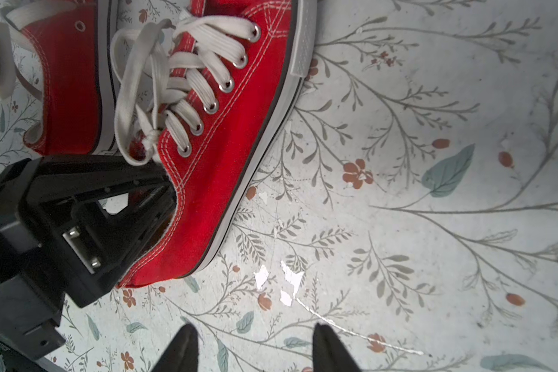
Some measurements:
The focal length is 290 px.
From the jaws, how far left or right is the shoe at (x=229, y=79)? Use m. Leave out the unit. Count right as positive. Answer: -0.019
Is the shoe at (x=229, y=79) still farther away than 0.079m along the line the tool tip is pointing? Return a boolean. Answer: True
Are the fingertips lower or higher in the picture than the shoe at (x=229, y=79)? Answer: Lower
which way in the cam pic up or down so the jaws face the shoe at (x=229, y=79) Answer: up
